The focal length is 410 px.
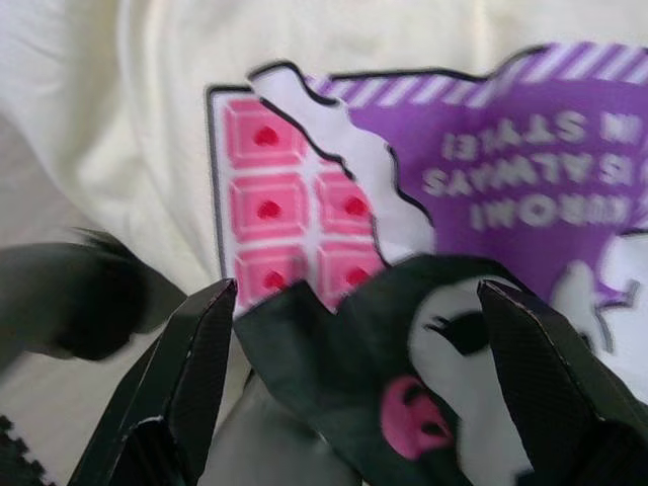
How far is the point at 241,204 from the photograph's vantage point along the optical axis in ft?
0.501

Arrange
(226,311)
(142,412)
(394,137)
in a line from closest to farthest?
(142,412)
(226,311)
(394,137)

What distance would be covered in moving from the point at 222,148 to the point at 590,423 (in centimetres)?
13.1

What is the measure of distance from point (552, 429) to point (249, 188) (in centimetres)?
11.6

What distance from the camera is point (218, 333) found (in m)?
0.091

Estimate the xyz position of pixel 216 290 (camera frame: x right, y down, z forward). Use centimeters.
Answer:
(-2.7, 1.3, 10.1)

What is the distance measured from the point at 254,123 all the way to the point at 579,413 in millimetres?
124

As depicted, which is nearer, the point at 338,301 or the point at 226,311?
the point at 226,311

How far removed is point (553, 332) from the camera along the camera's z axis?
0.079m

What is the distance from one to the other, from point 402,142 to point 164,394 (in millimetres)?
106

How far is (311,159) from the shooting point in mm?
146

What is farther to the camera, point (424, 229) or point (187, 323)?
point (424, 229)

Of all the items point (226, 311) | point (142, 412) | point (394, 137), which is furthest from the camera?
point (394, 137)

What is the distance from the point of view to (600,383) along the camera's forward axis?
7.0 centimetres

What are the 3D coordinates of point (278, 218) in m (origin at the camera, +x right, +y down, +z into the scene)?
(-0.017, -0.007, 0.151)

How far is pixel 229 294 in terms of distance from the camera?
0.339 feet

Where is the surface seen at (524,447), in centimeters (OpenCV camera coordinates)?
(4.4, 4.6, 9.0)

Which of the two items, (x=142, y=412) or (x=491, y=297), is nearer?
(x=142, y=412)

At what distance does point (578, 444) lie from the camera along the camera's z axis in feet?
0.229

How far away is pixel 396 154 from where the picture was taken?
14.0cm

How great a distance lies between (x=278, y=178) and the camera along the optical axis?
149 mm

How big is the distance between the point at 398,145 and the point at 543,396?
87 mm
